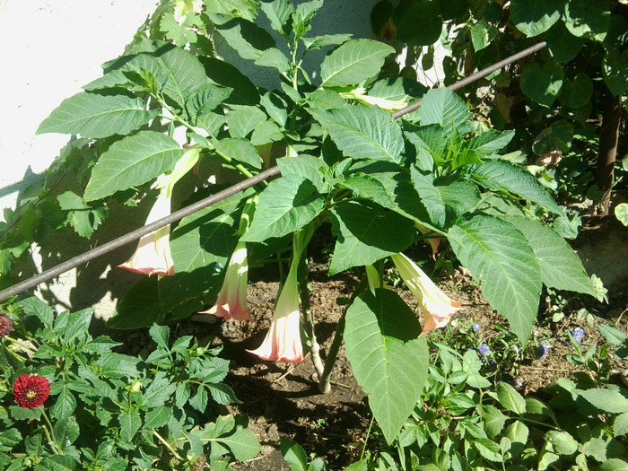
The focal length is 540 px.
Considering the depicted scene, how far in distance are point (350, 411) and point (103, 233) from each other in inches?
45.0

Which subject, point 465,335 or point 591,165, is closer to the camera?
point 465,335

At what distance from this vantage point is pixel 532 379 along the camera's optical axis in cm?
207

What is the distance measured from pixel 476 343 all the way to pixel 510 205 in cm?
80

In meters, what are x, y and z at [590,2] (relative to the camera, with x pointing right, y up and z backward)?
(1.12, 0.94, -2.17)

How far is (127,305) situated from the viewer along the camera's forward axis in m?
1.90

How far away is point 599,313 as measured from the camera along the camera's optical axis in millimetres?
2330

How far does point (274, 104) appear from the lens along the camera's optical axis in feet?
5.28

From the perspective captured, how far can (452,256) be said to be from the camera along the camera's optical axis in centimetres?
257

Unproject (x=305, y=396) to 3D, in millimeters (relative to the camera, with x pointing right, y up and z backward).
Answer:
(-32, -603, -2010)

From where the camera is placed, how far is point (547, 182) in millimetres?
2426

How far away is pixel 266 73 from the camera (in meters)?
2.39

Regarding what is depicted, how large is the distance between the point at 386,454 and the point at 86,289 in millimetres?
1288

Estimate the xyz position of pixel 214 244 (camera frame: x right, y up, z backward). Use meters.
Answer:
(-0.28, -0.03, -1.54)

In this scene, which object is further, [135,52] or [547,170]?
[547,170]

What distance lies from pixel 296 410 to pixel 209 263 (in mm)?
747

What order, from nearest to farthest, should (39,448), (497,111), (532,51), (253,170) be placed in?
(39,448) < (253,170) < (532,51) < (497,111)

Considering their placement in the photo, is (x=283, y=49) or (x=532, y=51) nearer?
(x=532, y=51)

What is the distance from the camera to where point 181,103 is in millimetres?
1482

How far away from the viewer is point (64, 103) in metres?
1.40

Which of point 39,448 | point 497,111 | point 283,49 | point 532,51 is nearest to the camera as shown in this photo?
point 39,448

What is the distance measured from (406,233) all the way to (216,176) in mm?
1368

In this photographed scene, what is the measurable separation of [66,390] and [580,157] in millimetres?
2617
